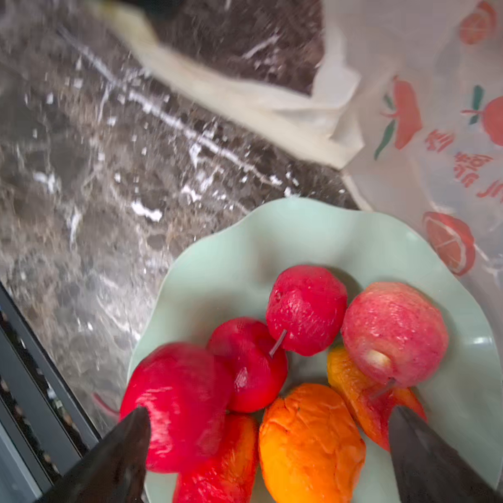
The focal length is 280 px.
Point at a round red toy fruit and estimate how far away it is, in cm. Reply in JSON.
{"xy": [393, 327], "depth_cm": 15.6}
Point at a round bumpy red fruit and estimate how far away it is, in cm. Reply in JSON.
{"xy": [239, 343], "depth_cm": 18.5}
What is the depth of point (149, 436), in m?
0.078
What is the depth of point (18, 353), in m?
0.245
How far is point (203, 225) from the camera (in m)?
0.255
